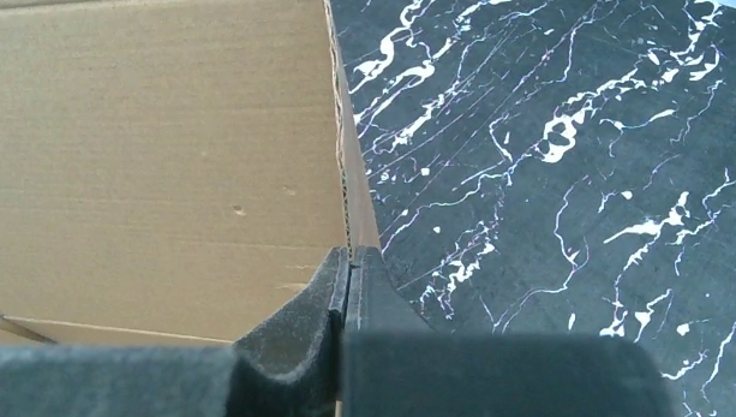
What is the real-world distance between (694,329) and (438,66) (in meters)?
0.266

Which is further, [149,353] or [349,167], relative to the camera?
[349,167]

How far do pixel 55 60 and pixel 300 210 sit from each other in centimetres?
9.6

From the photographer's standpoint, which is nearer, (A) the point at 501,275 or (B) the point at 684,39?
(A) the point at 501,275

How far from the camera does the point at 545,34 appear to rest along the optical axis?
0.422 meters

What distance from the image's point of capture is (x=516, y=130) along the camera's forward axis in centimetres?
38.0

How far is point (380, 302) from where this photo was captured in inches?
3.95

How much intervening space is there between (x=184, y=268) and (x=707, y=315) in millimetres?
282

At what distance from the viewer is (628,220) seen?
32.6cm

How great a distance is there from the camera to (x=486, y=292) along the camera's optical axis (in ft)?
1.063

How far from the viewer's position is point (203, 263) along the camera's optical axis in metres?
0.240

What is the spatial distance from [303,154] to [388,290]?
8.3 centimetres

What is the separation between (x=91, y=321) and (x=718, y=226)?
1.236 ft

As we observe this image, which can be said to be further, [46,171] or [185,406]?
[46,171]

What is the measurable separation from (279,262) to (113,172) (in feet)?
0.246

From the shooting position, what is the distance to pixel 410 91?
0.423 m

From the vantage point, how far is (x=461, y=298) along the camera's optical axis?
1.069 ft

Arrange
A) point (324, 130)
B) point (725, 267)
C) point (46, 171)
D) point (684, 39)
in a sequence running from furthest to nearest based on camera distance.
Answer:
point (684, 39), point (725, 267), point (46, 171), point (324, 130)

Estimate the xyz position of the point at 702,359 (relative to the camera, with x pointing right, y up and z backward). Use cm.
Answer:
(18.2, -8.2, -27.7)

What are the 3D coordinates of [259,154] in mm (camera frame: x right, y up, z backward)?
(-38, 19, -184)

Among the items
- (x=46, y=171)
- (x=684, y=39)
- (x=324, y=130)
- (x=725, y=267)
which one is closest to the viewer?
(x=324, y=130)

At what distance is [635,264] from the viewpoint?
31.1 centimetres

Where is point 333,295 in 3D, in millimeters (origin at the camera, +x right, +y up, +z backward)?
(-7, -17, -105)
